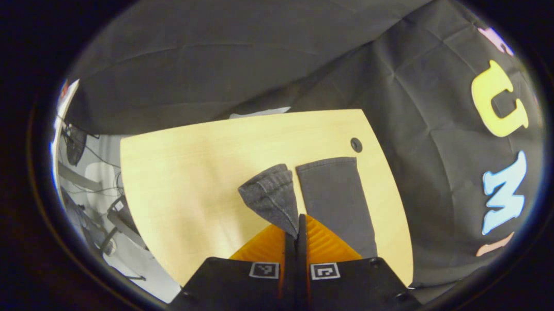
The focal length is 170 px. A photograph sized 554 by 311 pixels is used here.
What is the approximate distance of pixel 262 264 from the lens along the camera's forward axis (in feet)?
0.221

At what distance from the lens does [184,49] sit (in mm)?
496

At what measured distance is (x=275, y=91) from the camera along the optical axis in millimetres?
1084

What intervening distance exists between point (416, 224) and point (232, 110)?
144.8 centimetres

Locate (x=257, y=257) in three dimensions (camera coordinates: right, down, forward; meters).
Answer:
(-0.014, 0.069, 0.081)

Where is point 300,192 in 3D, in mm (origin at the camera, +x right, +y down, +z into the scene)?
(55, 103, 387)

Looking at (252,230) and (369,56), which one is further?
(369,56)

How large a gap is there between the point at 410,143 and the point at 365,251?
0.585 metres

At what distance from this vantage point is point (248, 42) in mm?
596

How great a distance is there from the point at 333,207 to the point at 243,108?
103.6cm

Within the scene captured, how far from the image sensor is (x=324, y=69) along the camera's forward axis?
954 millimetres

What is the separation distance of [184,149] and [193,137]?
37 millimetres

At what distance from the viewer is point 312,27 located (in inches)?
22.29

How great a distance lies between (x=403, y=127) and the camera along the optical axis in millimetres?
606

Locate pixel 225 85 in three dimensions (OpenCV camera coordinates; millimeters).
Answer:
(-318, -462, 862)

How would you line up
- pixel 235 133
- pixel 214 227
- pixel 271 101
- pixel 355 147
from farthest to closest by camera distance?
pixel 271 101
pixel 355 147
pixel 235 133
pixel 214 227

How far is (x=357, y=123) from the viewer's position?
1.906 ft

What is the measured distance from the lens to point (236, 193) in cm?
33.8

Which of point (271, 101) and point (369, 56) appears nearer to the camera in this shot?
point (369, 56)

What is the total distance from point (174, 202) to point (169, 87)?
2.500 ft

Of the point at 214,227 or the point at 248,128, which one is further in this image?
the point at 248,128

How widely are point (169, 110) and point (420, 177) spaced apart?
1473 mm

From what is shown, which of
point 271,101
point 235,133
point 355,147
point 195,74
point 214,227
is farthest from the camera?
point 271,101
